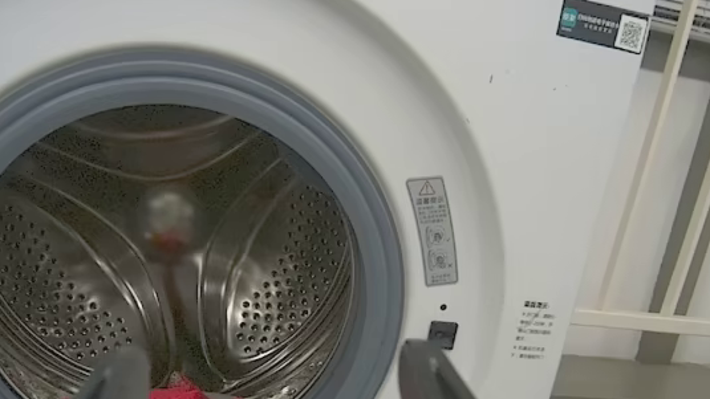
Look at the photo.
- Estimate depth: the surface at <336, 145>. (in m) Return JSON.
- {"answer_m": 0.442}
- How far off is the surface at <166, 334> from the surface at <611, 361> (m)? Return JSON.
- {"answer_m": 1.396}
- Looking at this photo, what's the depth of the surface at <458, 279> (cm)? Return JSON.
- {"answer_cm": 48.6}
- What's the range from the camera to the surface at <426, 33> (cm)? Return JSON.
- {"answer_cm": 43.2}
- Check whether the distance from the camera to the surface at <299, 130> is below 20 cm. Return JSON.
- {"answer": false}
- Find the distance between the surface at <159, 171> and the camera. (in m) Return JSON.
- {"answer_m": 0.759}
